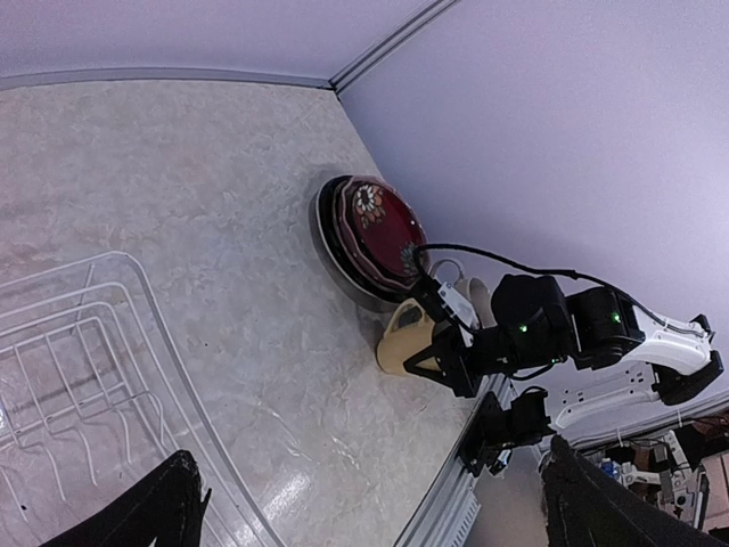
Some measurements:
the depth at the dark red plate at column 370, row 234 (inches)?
23.0 inches
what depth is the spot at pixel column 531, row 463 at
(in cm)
82.3 centimeters
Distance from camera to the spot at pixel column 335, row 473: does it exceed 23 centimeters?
yes
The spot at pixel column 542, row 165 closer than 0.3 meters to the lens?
no
